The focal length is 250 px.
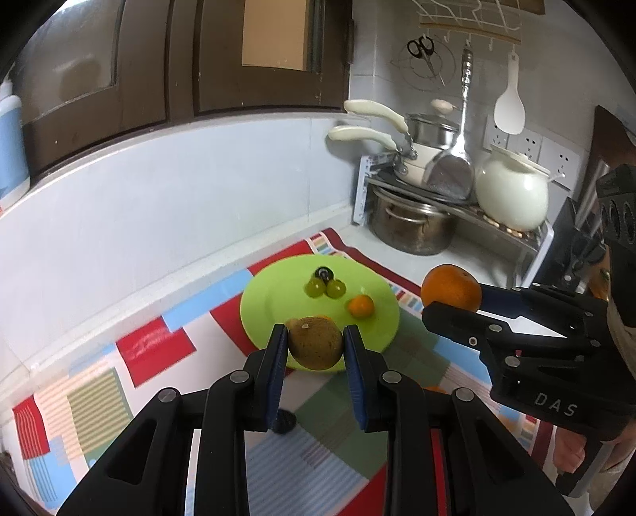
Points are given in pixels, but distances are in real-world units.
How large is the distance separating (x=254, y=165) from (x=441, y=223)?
0.35 meters

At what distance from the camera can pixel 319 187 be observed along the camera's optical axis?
0.46m

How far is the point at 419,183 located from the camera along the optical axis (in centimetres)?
41.3

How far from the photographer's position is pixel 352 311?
0.33 meters

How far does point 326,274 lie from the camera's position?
370 mm

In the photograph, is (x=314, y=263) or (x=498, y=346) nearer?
(x=498, y=346)

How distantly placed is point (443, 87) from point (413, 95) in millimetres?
83

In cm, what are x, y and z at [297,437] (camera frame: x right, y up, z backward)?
(-1.8, -17.2, -20.6)

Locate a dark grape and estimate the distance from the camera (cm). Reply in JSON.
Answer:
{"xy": [323, 274], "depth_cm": 37.0}

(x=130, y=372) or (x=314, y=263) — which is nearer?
(x=130, y=372)

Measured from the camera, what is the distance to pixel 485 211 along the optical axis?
13.95 inches

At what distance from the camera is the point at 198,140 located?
251 millimetres

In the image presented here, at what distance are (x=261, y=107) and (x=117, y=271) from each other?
13.52 inches

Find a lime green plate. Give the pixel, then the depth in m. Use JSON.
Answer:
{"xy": [262, 302], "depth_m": 0.340}

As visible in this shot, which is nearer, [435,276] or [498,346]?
[498,346]

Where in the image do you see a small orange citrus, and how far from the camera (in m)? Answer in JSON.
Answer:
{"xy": [361, 307], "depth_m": 0.323}

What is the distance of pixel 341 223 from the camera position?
53.6cm

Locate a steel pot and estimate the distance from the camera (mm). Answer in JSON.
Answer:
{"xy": [413, 230], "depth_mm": 444}

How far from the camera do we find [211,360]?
0.27 meters

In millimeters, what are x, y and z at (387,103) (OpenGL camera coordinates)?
(169, 389, -460)

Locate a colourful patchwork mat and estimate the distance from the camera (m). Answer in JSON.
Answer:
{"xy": [159, 345], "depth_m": 0.271}

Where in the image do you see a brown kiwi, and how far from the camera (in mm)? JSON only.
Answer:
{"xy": [316, 349], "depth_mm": 109}

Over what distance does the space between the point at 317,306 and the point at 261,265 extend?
12.1 centimetres
